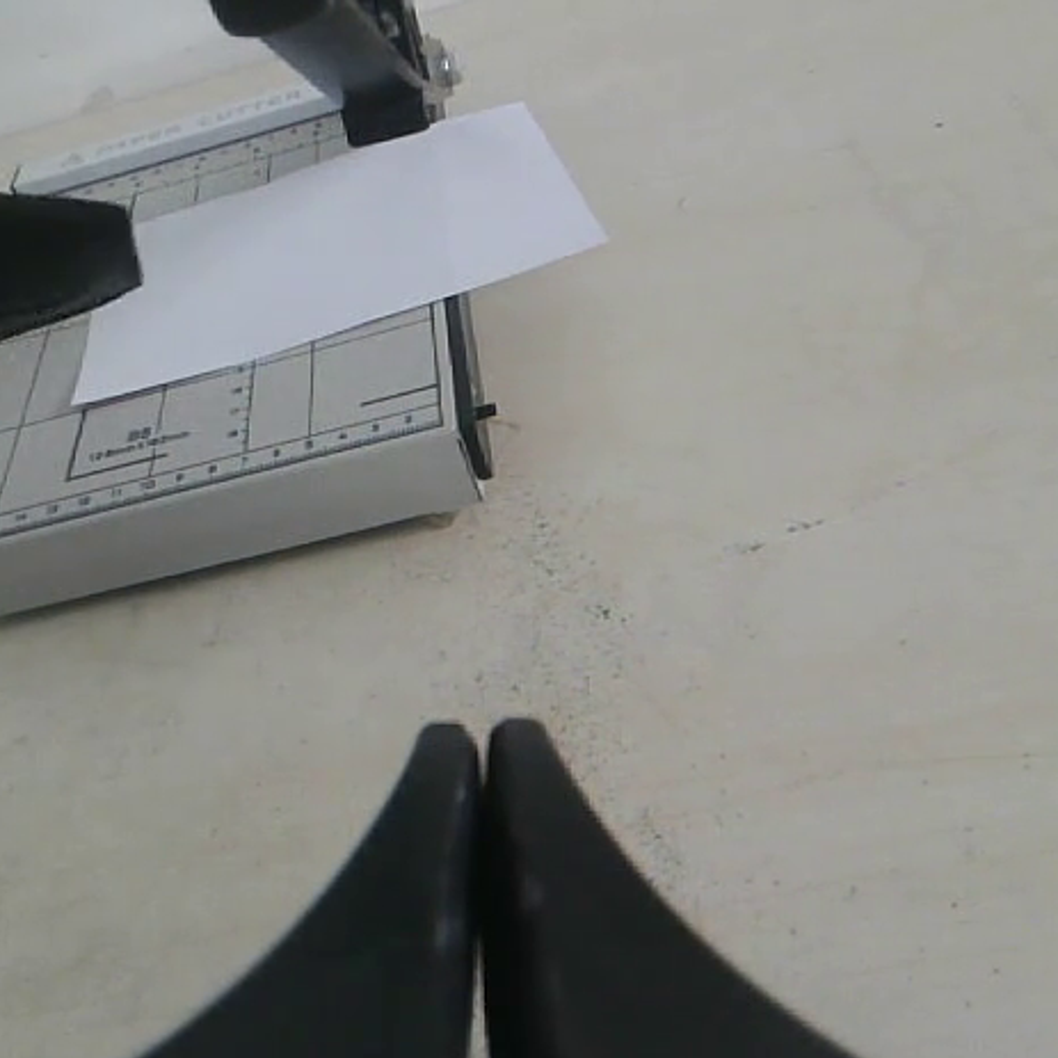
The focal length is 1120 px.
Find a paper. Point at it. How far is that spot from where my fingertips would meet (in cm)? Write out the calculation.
Where the fingertips would meet: pixel (482, 800), depth ~ 12.0 cm
Paper: pixel (407, 222), depth ~ 39.5 cm
Forward = object depth - fingertip depth = 39.5 - 12.0 = 27.5 cm
Right of the fingertips ~ -2.7 cm
Down from the fingertips ~ -12.9 cm
Total distance = sqrt(forward**2 + right**2 + down**2) = sqrt(27.5**2 + (-2.7)**2 + (-12.9)**2) = 30.5 cm
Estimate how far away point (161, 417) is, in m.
0.355
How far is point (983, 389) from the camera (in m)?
0.324
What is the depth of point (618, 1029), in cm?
6.6
